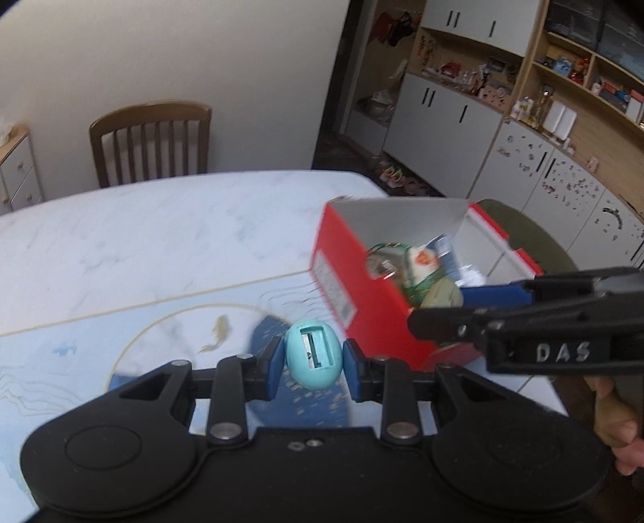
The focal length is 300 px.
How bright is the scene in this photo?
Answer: Fairly bright and evenly lit
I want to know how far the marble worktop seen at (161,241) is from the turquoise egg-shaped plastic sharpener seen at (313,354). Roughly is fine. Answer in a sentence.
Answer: The actual distance between the marble worktop seen at (161,241) and the turquoise egg-shaped plastic sharpener seen at (313,354) is close to 0.34 metres.
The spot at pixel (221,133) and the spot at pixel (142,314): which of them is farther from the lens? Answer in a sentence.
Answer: In terms of distance to the camera, between the spot at pixel (221,133) and the spot at pixel (142,314) the larger belongs to the spot at pixel (221,133).
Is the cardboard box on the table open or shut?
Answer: The box is open.
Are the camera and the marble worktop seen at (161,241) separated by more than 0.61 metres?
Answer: No
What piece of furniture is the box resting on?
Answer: Table
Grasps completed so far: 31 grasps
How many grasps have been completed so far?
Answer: So far, 31 grasps have been completed.
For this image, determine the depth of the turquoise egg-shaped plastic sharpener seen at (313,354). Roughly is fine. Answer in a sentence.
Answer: The z-distance from the camera to the turquoise egg-shaped plastic sharpener seen at (313,354) is 0.15 metres.
